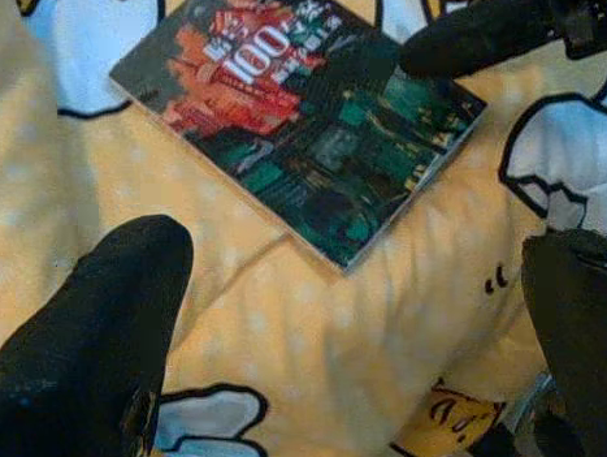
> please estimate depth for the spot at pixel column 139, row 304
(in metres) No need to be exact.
It's roughly 0.08 m from the lens.
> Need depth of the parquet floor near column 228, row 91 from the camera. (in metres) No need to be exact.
I can't see the parquet floor here.
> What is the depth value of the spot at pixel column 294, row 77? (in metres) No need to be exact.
I'd say 0.33 m.
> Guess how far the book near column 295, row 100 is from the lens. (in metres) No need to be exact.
Looks like 0.33 m.
